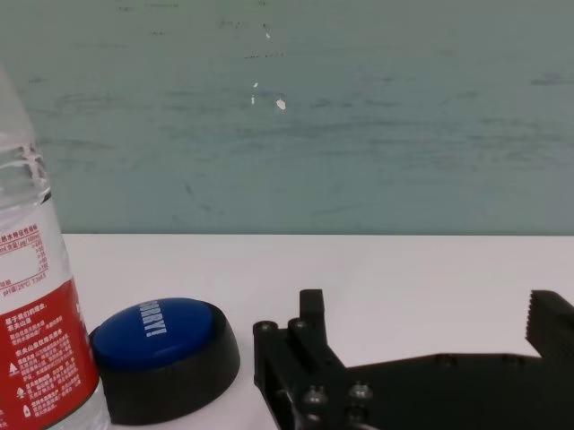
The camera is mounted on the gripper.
Is the surface at x=289, y=110 less than 96 cm out from the lens? Yep
Is the surface at x=317, y=238 less than 100 cm out from the lens? Yep
Is the surface at x=82, y=165 less than 77 cm out from the lens? Yep
Is the surface at x=292, y=314 less than 20 cm out from the lens? Nope
